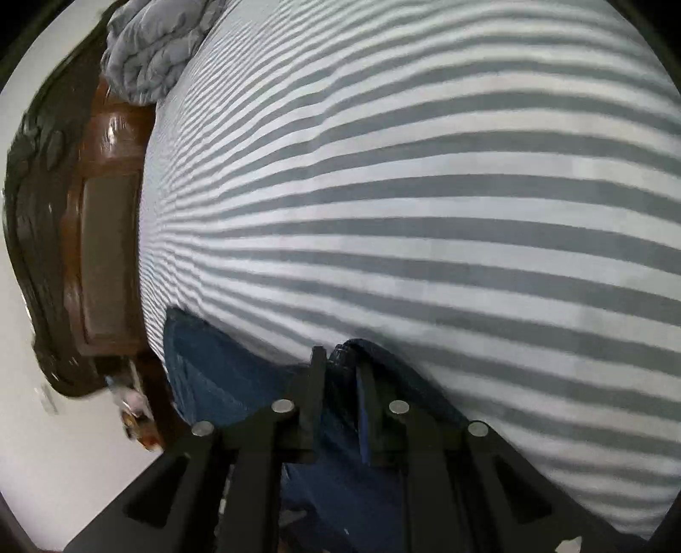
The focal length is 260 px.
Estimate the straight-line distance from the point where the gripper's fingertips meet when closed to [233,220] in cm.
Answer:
13.0

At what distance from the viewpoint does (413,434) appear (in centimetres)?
6.4

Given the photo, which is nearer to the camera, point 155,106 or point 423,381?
point 423,381

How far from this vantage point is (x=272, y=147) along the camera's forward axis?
14.2cm

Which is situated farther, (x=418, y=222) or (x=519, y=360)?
(x=418, y=222)

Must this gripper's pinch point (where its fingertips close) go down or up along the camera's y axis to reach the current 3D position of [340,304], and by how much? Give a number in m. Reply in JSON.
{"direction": "up", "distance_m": 0.029}

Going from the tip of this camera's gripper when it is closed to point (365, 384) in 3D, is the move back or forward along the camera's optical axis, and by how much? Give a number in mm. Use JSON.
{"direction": "back", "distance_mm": 41}

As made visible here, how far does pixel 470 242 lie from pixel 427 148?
36mm

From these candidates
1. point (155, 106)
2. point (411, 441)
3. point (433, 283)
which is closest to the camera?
point (411, 441)

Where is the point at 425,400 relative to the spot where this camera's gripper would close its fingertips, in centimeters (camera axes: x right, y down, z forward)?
(2.9, 0.3, -4.6)

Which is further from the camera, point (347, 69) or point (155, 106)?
point (155, 106)

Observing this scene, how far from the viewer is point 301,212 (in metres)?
0.13

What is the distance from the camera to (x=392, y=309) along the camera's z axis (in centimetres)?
9.6

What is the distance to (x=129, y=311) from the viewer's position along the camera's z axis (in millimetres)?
774

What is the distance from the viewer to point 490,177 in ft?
0.21

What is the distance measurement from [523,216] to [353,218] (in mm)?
66

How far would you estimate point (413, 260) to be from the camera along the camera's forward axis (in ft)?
0.29

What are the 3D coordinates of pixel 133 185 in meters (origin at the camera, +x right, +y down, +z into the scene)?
(-0.779, -0.388, 0.702)

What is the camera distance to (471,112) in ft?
0.21

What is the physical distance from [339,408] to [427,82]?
142 mm

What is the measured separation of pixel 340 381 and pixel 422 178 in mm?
88

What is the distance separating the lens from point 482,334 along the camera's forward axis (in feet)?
0.24

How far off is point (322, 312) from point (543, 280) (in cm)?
9.4

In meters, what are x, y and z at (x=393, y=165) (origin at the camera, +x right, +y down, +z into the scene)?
(0.020, -0.046, 0.089)

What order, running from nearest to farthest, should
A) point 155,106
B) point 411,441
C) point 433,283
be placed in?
1. point 411,441
2. point 433,283
3. point 155,106

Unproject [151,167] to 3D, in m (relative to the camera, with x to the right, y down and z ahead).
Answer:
(-0.524, -0.337, 0.532)
